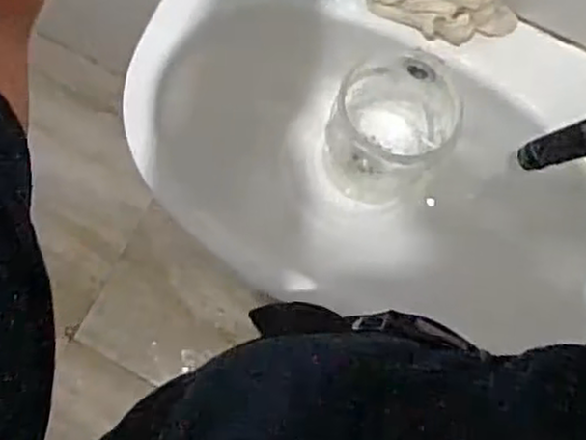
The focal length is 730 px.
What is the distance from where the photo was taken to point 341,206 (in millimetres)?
682

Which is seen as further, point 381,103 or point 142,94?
point 381,103

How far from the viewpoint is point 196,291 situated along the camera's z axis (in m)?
1.405

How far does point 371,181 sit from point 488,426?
371 mm

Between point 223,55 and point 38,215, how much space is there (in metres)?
0.745

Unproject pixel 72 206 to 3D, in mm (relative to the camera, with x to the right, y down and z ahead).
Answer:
(-402, -27, 1295)

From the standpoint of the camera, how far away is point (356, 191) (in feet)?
2.261

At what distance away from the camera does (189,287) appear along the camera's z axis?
1.398m

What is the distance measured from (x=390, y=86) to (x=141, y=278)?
82.8cm

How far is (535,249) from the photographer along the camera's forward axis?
0.649m

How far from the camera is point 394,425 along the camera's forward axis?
1.124ft

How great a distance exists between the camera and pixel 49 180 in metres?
1.260

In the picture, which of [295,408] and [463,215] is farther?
[463,215]

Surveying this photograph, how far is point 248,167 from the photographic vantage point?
65.6cm

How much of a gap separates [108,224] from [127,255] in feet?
0.237

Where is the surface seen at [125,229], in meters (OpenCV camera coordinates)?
(-0.318, 0.016, 1.359)

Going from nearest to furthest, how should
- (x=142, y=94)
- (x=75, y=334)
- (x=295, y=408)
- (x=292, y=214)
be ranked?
(x=295, y=408) < (x=142, y=94) < (x=292, y=214) < (x=75, y=334)

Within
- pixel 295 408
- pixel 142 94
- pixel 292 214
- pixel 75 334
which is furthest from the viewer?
pixel 75 334

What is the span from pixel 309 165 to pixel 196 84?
0.142 m

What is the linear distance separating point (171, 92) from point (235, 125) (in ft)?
0.222

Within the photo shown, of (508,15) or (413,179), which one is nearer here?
(508,15)

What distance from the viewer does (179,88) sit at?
607 millimetres

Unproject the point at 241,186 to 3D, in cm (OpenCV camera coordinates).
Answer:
(-4.6, -3.1, 64.2)
